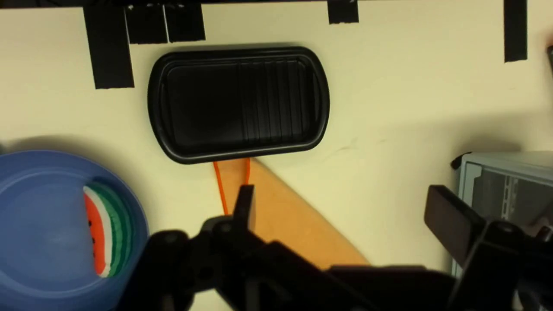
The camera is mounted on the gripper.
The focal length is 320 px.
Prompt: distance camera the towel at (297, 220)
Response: 52.4 centimeters, roughly.

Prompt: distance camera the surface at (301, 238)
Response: 53.2 centimeters, roughly.

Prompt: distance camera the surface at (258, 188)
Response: 49.9 centimeters, roughly.

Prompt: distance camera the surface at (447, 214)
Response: 13.9 centimeters, roughly.

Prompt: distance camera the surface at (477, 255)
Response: 9.3 centimeters, roughly.

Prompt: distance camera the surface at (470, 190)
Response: 53.4 centimeters, roughly.

